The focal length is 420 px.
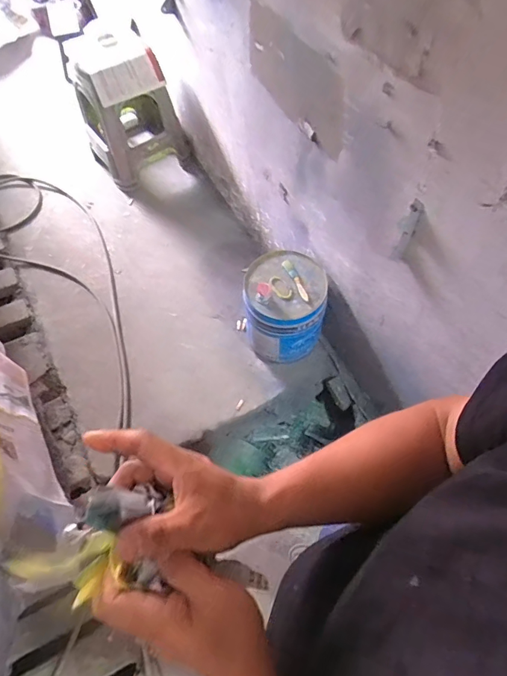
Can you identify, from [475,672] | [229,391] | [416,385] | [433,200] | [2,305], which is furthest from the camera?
[2,305]

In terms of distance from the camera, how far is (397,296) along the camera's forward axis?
1123 mm

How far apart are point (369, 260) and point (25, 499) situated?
103.2cm

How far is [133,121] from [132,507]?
2735mm

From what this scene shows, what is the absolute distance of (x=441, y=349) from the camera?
1034 millimetres

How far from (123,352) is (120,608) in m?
1.522

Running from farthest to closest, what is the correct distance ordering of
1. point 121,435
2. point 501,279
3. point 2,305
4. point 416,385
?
1. point 2,305
2. point 416,385
3. point 501,279
4. point 121,435

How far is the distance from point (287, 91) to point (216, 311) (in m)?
0.915

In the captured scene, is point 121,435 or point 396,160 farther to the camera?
point 396,160

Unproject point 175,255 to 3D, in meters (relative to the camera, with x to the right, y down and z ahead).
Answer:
(-0.374, -0.397, 2.032)

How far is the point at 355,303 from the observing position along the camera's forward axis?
136.4cm

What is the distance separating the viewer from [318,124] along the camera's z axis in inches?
43.59

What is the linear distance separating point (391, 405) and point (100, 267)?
1.433 m

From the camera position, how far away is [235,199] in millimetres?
2085

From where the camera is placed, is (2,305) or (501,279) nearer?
(501,279)

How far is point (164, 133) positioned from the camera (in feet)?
7.498

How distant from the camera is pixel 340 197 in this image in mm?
1179

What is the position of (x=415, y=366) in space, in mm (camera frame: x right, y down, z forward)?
(449, 79, 1177)

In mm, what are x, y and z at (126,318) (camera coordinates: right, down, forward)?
(-543, -84, 1815)

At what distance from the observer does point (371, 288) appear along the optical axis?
123.1cm

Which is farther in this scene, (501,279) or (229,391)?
(229,391)

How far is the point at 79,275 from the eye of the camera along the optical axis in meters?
1.940

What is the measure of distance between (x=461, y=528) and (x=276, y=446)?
152.6 cm
